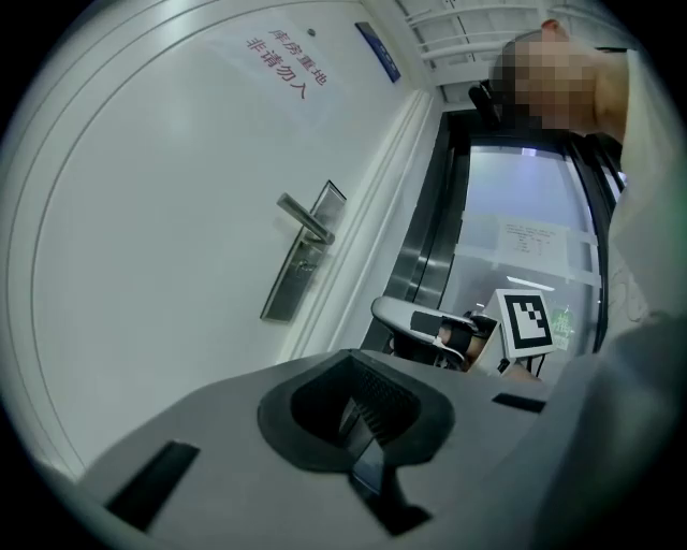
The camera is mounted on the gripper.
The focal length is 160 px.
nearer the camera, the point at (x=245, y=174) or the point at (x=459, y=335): The point at (x=459, y=335)
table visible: Nope
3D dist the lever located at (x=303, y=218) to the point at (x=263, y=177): 10.9 cm
